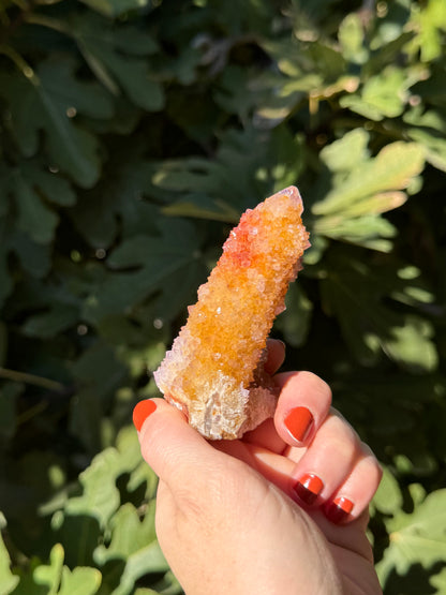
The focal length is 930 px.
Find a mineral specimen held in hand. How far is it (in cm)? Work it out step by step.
Position in the image: (236, 324)
Edges: (199, 431), (290, 187)
Apparent size = sqrt((290 - 199)^2 + (431 - 187)^2) = 260 px
Real size ≈ 8.5 cm
Distance from the camera = focal length * real size / apparent size = 930 * 8.5 / 260 = 30.4 cm
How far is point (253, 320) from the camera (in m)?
0.301
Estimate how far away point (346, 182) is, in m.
0.438
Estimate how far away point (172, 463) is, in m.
0.296
